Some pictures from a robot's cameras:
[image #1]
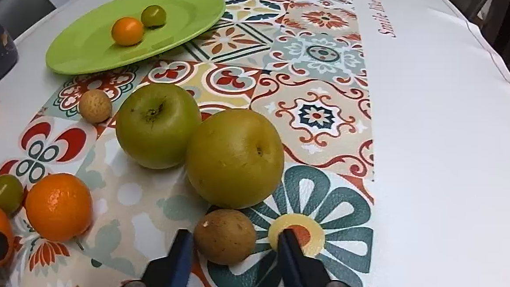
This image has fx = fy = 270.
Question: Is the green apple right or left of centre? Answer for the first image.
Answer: left

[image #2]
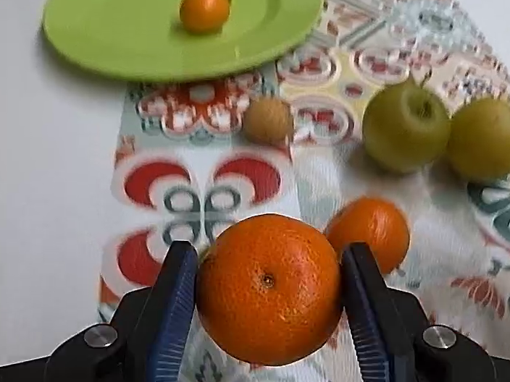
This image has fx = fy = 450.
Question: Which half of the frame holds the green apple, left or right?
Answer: right

